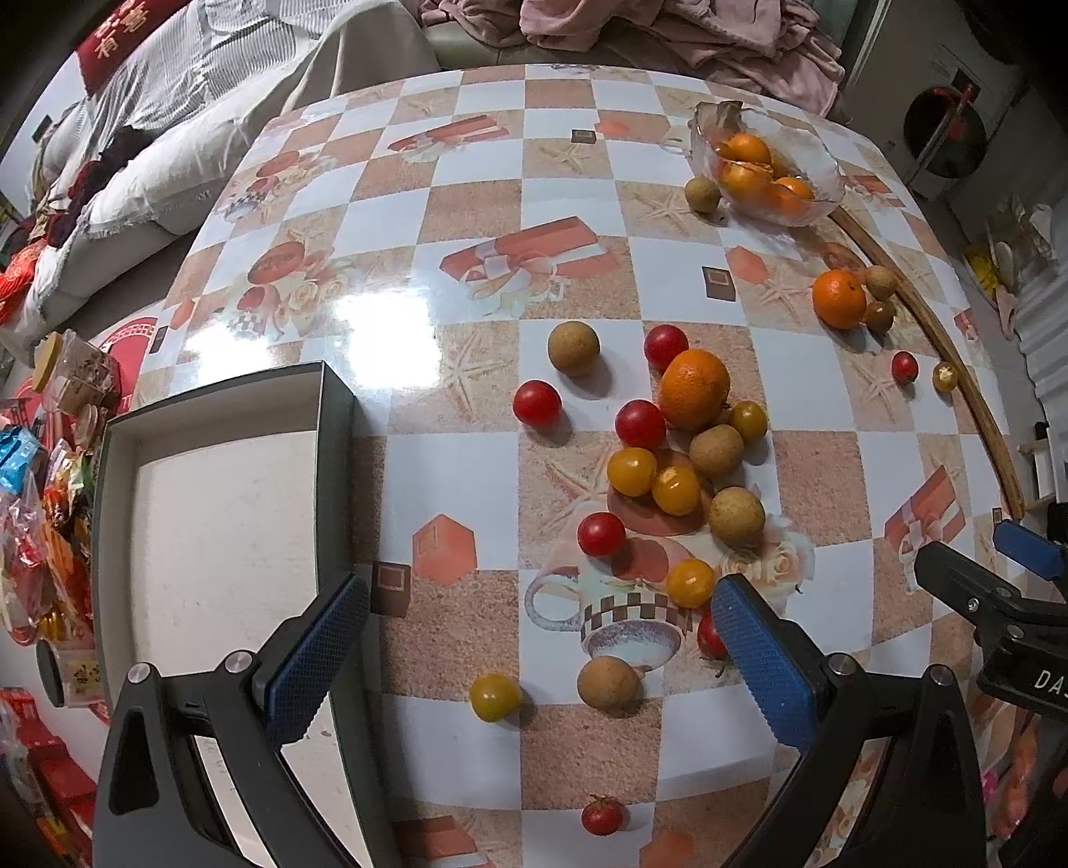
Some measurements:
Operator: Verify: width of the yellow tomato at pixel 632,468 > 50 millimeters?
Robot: nope
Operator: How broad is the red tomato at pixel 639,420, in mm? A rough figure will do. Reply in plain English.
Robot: roughly 23 millimeters
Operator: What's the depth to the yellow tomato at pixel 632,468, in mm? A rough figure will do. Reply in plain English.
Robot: 173 millimeters from the camera.
